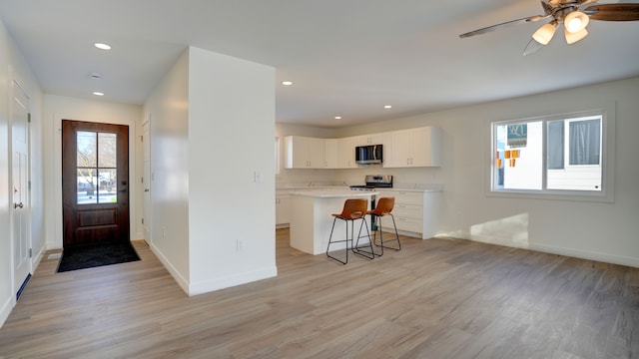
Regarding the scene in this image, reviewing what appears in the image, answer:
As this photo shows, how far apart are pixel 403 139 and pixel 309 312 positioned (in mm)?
4478

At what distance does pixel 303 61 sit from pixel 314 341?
2.71m

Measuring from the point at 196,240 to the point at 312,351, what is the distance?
162 cm

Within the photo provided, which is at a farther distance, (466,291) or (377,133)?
(377,133)

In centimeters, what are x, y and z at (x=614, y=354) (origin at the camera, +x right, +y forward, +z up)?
(197, 211, -117)

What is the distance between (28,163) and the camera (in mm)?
3699

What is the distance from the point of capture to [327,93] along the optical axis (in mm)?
4750

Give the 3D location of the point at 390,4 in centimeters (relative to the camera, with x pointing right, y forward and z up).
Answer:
(51, 227, 126)

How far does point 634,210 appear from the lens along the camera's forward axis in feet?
13.3

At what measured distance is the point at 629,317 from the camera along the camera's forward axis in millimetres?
2625

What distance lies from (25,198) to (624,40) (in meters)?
6.29

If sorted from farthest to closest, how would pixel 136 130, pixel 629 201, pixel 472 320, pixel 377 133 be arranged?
pixel 377 133 → pixel 136 130 → pixel 629 201 → pixel 472 320

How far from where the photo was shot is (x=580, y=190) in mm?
4484

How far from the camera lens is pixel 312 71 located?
3.75m

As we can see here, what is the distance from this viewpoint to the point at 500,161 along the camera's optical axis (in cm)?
536

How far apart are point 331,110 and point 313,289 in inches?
146

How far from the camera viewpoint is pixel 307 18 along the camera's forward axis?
247cm

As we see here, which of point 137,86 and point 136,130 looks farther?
point 136,130

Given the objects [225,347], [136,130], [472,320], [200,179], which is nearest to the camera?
[225,347]

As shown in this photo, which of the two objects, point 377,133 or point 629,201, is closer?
point 629,201

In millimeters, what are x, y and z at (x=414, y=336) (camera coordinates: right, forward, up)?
(706, 2338, -1165)

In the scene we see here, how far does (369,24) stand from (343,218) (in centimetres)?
254

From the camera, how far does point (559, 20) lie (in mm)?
2064
